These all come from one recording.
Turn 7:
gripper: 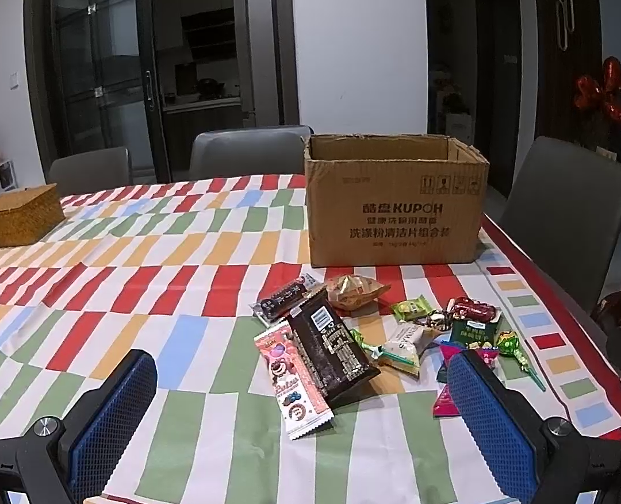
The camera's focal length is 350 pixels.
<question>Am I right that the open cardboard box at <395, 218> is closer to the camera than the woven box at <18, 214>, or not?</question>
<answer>Yes</answer>
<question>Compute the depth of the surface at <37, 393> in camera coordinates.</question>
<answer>~26.6 cm</answer>
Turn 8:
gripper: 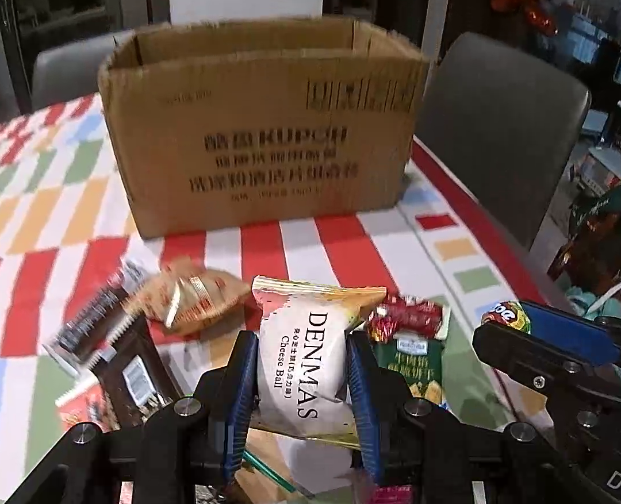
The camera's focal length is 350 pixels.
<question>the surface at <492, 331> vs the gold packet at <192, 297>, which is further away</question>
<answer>The gold packet at <192, 297></answer>
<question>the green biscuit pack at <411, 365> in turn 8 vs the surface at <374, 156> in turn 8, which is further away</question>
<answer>The surface at <374, 156> in turn 8</answer>
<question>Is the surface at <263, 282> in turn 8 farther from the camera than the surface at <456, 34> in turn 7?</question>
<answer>No</answer>
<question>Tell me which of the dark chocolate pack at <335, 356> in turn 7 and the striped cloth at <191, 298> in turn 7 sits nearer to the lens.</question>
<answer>The dark chocolate pack</answer>
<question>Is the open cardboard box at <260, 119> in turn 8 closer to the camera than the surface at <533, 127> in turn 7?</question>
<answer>Yes</answer>
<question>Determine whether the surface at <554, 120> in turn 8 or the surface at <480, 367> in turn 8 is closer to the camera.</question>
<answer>The surface at <480, 367> in turn 8</answer>
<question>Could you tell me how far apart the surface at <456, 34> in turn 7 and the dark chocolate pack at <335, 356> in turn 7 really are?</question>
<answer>~414.3 cm</answer>
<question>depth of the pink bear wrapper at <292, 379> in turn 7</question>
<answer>~28.6 cm</answer>
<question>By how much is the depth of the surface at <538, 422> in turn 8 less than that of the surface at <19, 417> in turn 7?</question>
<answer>5.0 cm</answer>
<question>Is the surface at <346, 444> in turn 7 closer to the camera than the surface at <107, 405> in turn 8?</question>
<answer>No</answer>
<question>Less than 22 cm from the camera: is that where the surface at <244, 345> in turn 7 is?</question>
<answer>No</answer>
